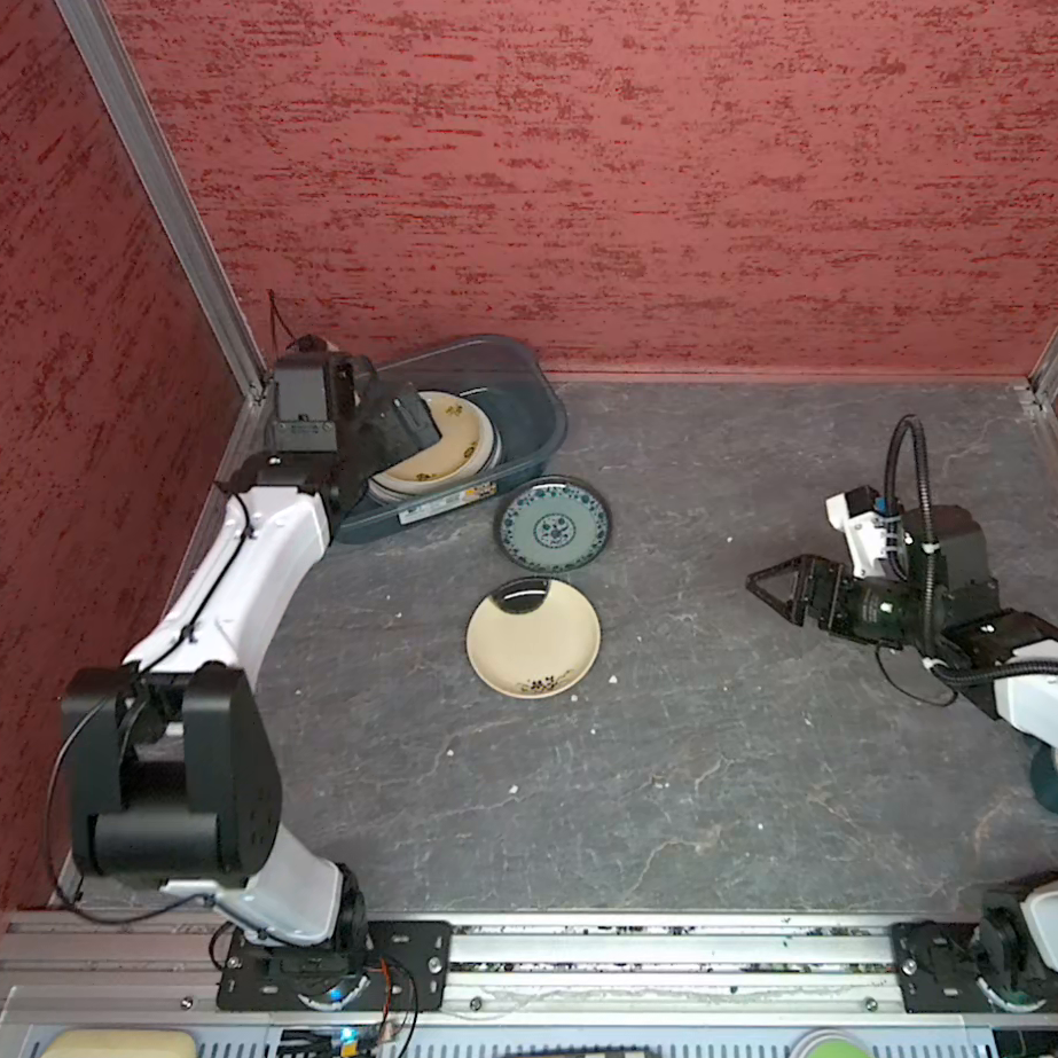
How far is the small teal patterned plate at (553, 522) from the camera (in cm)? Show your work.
Opposite edges: (502, 497), (604, 548)
Real size: about 15.1 cm
Size in pixels = sqrt((604 - 502)^2 + (548 - 497)^2) = 114 px
Focal length: about 830 px
Depth = focal length * real size / size in pixels = 830 * 15.1 / 114 = 109.9 cm
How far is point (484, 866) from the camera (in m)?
0.81
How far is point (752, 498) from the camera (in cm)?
111.2
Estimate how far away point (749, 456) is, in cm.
115.9
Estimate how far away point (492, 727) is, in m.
0.90
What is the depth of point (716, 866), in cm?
81.5
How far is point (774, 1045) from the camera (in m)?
0.72
